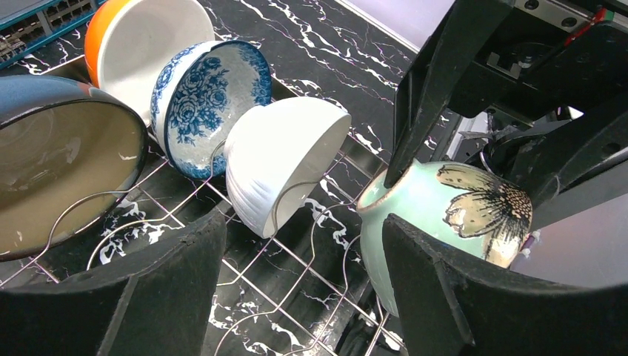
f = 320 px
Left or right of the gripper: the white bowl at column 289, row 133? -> Going by the photo, left.
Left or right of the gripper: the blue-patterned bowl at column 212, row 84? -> Going by the photo, left.
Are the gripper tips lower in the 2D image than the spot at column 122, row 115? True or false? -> True.
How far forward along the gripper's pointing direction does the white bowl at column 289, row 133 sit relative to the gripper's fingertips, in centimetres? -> 7.5 cm forward.
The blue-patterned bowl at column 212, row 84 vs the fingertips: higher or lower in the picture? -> In the picture, the blue-patterned bowl at column 212, row 84 appears higher than the fingertips.
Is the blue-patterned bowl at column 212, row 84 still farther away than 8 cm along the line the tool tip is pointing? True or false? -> true
